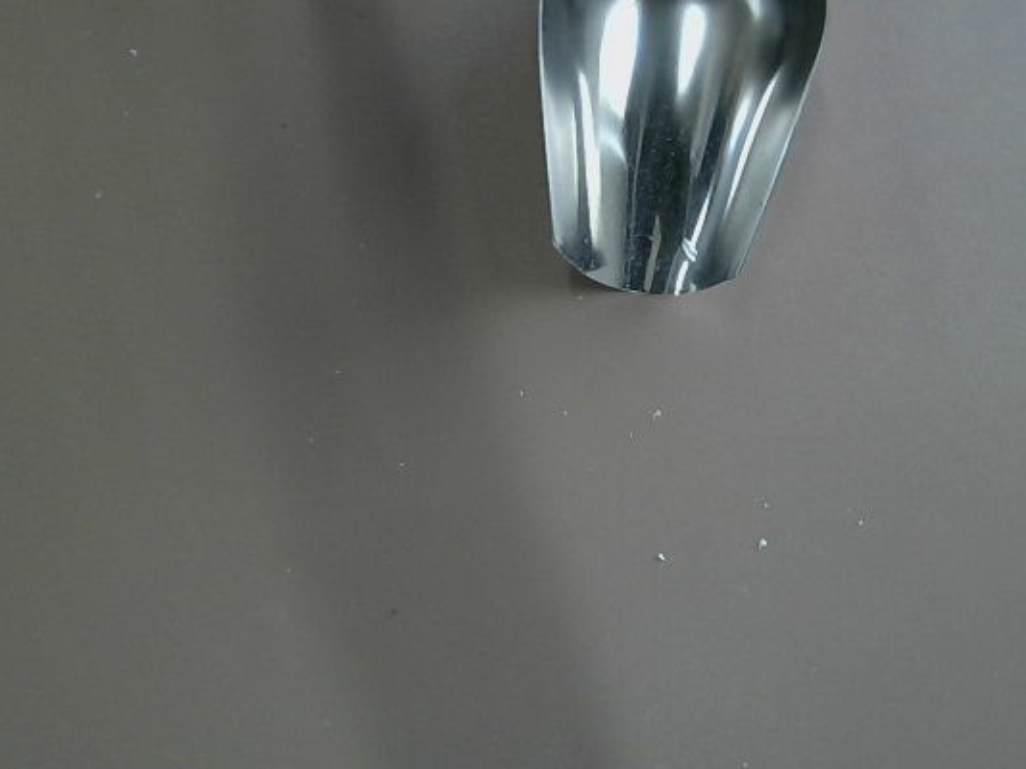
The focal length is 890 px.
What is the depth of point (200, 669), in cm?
35.0
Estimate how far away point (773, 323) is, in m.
0.340
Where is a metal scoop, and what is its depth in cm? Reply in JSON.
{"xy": [681, 24], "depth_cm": 31.3}
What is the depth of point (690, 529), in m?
0.343
